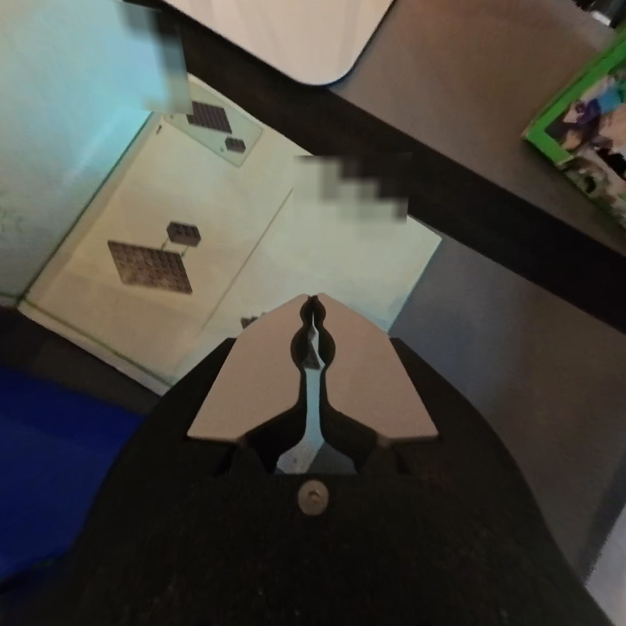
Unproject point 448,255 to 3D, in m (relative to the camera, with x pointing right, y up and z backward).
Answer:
(0.090, 0.038, -0.174)

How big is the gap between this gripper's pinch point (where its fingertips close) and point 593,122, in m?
0.18

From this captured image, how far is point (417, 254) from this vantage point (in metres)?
0.17

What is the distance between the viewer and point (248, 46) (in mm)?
172

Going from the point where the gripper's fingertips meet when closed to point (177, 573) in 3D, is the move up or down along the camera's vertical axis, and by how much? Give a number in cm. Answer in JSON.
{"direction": "down", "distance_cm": 4.9}

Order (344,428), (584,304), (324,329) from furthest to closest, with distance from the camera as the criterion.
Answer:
(584,304)
(324,329)
(344,428)

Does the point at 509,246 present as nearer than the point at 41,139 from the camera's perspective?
No

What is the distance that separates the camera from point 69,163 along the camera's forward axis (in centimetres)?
14.7

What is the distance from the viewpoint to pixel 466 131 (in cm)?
17.9

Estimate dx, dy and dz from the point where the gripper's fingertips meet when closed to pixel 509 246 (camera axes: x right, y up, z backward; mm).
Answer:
(131, 36, -32)

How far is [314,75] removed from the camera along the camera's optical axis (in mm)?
173

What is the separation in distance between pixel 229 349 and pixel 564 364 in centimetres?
21.2

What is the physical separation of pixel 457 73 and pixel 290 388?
23.9 cm

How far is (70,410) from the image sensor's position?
0.435 ft

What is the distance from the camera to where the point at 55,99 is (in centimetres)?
13.7

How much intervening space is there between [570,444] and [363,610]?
212 mm

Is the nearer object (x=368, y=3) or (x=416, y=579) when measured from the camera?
(x=416, y=579)

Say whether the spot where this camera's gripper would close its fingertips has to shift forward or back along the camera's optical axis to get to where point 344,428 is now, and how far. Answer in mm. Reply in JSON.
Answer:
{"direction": "back", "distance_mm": 75}

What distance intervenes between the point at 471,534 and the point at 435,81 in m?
0.24

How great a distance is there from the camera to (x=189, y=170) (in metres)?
0.17

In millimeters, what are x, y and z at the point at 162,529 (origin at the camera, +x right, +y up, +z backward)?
(-26, -37, -45)

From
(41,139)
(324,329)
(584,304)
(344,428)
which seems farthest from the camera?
(584,304)

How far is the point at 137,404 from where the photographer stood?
0.525 ft

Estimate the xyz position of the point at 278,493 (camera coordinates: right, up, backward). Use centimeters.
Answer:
(-0.6, -3.4, -5.0)

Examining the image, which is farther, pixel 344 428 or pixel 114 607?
pixel 344 428

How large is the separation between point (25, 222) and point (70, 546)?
0.16 meters

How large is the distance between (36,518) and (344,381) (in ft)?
0.33
